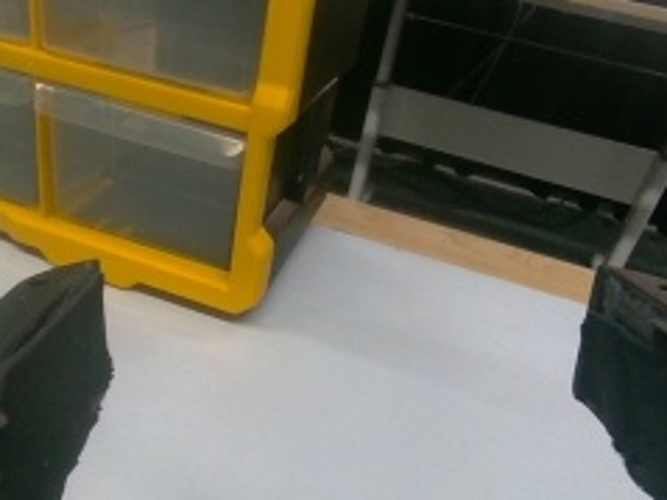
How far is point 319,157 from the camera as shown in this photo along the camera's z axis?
402 mm

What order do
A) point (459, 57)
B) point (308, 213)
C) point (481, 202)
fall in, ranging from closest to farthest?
point (308, 213) → point (459, 57) → point (481, 202)

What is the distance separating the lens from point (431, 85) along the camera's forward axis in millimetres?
1824

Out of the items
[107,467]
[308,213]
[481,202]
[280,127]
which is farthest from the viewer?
[481,202]

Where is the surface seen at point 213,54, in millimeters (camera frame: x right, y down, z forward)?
(-55, -88, 273)

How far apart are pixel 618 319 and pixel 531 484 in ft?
0.70

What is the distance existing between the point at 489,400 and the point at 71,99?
10.31 inches

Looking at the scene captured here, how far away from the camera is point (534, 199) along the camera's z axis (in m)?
2.17

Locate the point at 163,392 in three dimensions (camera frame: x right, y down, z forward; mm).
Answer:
(-80, 67, 278)

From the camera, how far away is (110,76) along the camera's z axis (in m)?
0.28

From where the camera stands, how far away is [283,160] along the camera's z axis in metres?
0.31

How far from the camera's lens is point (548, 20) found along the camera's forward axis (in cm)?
169.1

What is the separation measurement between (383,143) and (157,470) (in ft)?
6.51

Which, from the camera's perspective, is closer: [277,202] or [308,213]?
[277,202]

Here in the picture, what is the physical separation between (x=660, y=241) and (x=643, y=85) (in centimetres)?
62.2

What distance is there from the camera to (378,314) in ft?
1.21

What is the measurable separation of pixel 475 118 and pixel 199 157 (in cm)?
153.0

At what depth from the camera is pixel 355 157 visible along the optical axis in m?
1.99

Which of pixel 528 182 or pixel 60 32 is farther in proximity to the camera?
pixel 528 182

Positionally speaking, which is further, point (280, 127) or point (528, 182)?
point (528, 182)

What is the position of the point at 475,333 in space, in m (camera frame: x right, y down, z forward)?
(0.084, 0.050, 0.370)

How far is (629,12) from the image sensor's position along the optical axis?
1042 millimetres

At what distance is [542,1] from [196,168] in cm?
95.7
